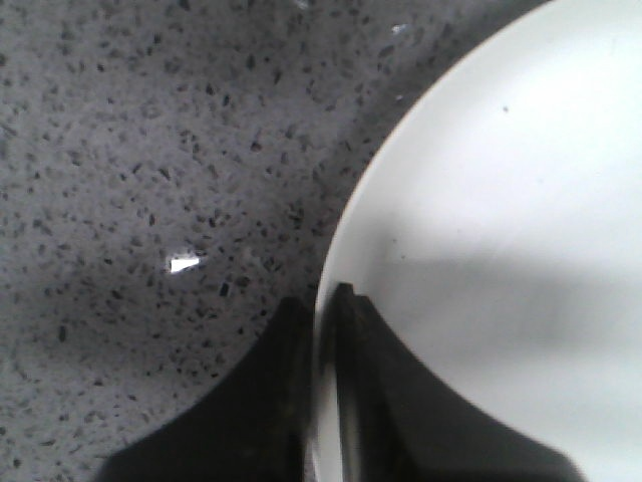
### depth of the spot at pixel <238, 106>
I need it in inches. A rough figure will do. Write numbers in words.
Five inches

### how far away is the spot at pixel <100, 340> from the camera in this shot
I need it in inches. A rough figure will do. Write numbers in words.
Five inches

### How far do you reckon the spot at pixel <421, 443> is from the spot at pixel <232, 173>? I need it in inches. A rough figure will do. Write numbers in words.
Three inches

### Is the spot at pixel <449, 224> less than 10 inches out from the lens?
Yep

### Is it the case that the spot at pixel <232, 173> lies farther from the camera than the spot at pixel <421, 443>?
Yep

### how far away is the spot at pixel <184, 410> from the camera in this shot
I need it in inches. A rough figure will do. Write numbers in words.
Five inches

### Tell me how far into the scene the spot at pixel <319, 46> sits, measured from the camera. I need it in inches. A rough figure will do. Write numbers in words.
Five inches

